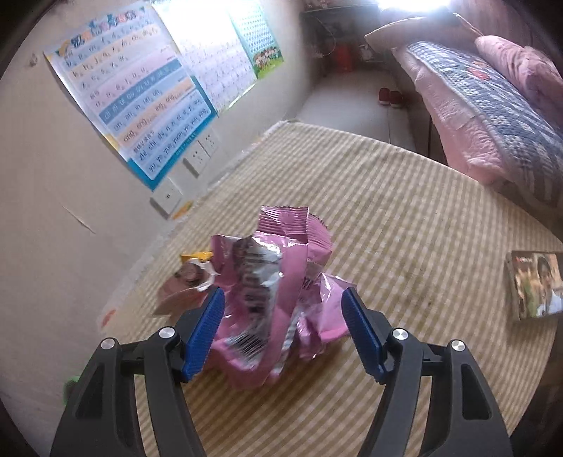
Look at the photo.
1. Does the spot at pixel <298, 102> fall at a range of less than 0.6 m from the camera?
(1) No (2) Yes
(1)
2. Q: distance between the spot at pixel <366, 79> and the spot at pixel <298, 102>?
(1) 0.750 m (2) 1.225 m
(1)
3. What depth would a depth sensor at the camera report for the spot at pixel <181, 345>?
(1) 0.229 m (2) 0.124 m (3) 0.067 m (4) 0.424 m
(3)
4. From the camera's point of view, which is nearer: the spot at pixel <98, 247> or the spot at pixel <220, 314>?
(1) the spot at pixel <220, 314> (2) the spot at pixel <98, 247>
(1)
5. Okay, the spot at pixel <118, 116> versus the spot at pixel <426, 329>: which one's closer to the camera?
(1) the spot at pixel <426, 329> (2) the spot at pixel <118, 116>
(1)
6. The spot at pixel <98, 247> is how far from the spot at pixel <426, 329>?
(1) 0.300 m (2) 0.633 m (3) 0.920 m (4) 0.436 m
(2)
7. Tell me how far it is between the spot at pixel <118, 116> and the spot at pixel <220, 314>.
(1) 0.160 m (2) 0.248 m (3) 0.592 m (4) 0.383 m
(3)
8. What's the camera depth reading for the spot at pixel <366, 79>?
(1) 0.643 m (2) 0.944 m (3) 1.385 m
(3)
